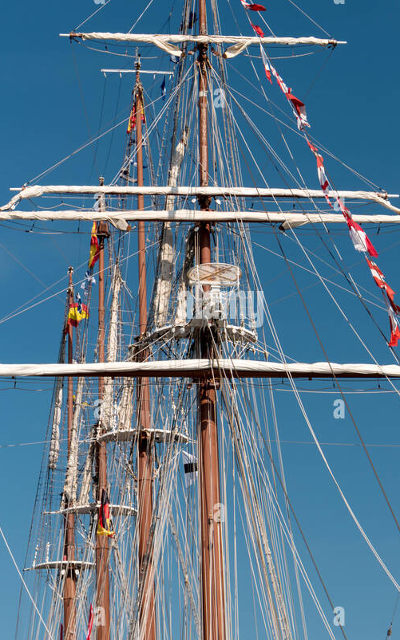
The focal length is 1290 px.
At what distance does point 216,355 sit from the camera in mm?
34079

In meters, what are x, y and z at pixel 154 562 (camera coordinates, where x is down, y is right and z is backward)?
(6.55, -1.23, -34.79)

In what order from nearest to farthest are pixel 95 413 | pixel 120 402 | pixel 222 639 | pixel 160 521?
pixel 222 639 < pixel 160 521 < pixel 120 402 < pixel 95 413

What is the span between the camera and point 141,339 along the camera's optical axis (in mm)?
37246

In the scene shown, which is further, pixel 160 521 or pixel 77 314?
pixel 77 314

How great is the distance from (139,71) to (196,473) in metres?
18.1

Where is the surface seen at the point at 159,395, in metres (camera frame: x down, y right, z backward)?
(2.33, -1.25, -39.68)

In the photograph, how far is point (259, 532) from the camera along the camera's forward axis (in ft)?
104

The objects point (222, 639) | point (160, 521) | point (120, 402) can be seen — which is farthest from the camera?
point (120, 402)

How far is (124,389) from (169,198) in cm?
693

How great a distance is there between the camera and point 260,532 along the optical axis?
31594 millimetres

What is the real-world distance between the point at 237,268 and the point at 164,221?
159 inches

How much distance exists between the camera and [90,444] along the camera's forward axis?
50.2 m

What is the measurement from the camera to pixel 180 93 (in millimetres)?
39585

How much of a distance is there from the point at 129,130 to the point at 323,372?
1760 cm

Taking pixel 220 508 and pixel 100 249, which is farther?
pixel 100 249

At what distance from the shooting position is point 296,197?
37156mm

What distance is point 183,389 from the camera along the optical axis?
35.8 metres

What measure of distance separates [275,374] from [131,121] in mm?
17655

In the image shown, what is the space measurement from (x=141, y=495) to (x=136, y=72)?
1681 centimetres

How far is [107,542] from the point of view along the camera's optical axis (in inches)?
1674

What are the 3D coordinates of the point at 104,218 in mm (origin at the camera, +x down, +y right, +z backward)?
(-2944, -2783, -37671)
